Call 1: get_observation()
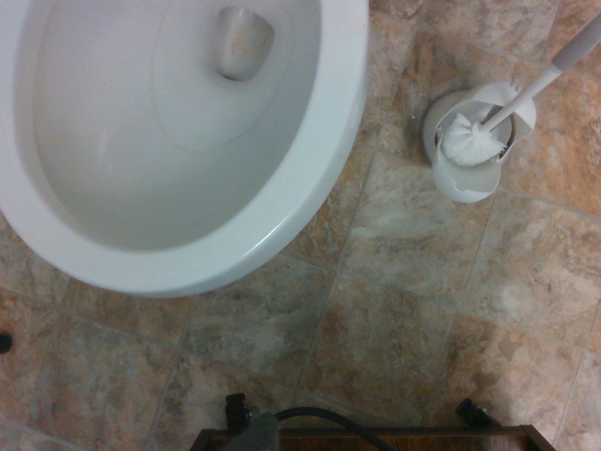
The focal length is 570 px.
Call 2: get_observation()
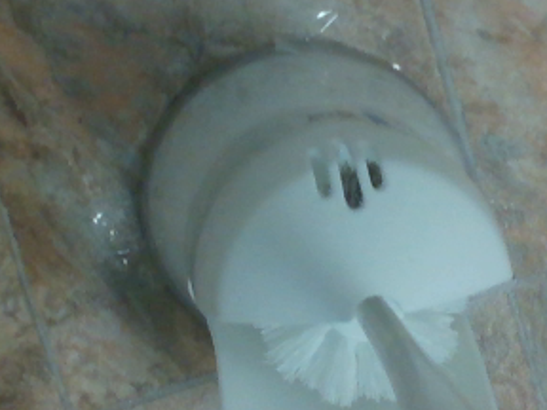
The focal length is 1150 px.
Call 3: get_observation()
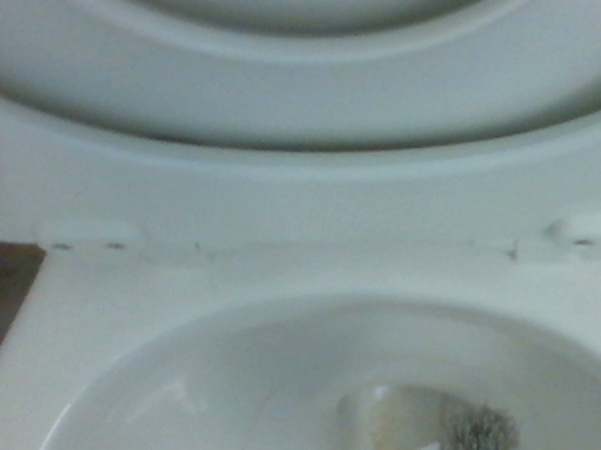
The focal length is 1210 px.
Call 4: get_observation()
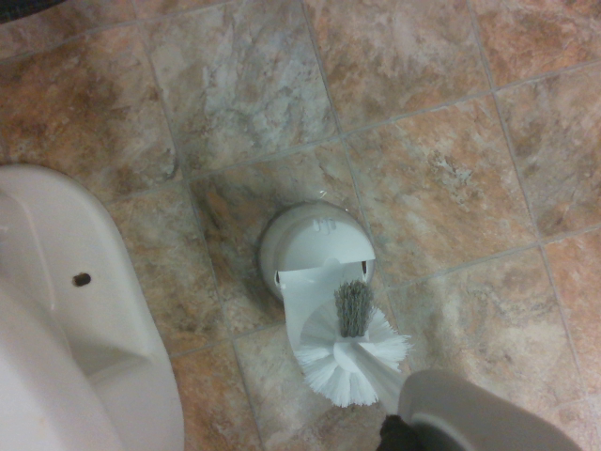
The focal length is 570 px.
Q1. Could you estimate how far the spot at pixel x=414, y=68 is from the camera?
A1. roughly 0.650 m

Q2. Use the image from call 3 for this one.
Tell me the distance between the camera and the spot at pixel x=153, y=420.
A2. roughly 0.542 m

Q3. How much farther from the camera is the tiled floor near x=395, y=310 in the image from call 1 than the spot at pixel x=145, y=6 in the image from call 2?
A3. 0.446 m

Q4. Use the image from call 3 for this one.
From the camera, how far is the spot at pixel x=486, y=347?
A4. roughly 0.586 m

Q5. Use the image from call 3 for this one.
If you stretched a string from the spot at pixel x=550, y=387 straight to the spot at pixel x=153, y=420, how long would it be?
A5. roughly 0.185 m

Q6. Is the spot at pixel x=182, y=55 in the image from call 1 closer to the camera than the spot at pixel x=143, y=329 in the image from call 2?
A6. no

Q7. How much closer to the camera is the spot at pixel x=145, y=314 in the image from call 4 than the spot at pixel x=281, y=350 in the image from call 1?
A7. 0.257 m

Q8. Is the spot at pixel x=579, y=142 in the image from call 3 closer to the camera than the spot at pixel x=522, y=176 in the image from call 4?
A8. yes

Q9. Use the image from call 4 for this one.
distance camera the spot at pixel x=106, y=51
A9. roughly 0.630 m

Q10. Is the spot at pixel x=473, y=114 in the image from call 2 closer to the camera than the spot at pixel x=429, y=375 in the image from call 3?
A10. yes

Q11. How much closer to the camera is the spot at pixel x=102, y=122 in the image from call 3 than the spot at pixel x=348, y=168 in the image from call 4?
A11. 0.264 m

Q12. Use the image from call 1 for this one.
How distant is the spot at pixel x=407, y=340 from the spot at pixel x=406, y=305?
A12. roughly 0.054 m

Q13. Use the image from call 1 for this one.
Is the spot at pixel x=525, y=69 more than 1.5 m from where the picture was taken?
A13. no

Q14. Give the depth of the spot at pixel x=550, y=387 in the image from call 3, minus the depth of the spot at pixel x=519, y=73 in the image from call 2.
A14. 0.142 m

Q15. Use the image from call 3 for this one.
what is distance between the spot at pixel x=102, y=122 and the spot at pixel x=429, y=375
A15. roughly 0.329 m

